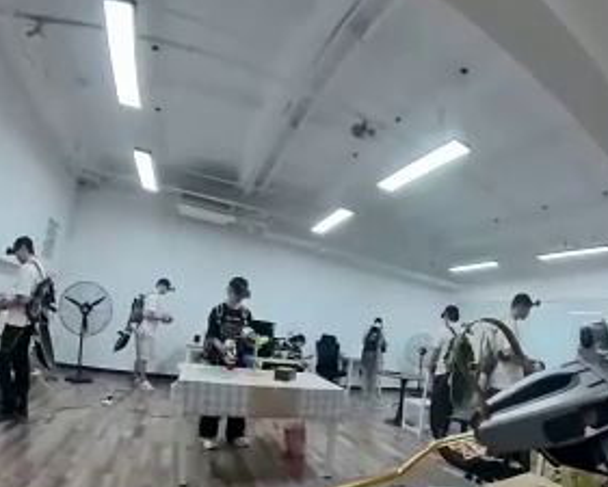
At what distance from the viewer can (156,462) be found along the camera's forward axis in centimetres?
224.1

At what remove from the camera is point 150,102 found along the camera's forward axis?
12.724ft

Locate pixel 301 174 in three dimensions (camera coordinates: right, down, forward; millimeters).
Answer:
(-49, -1103, 5437)

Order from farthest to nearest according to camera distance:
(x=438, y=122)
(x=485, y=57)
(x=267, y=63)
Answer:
(x=438, y=122) > (x=267, y=63) > (x=485, y=57)

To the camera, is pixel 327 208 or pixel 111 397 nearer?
pixel 111 397

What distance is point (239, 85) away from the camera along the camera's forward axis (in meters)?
3.512

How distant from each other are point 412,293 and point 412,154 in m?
3.145

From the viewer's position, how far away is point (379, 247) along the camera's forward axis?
20.946 ft

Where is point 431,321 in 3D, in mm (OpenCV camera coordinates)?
(2510, 1497, 6020)

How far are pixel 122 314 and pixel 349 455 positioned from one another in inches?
173.09

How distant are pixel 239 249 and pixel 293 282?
1.150 m

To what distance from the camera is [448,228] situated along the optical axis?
19.742 ft

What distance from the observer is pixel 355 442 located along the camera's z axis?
303.5cm

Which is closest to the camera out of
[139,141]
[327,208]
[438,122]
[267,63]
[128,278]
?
[267,63]

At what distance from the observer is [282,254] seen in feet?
20.907

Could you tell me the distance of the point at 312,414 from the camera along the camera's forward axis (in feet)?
7.307

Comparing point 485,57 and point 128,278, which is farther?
point 128,278

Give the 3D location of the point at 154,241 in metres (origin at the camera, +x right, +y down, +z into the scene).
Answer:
(-2.557, -0.107, 5.770)

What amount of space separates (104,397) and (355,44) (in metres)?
4.712

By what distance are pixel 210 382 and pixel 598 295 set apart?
18.935 feet

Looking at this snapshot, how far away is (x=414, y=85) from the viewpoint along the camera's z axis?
3.210 m

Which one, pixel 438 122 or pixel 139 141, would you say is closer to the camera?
pixel 438 122

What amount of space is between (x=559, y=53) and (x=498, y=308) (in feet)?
17.734
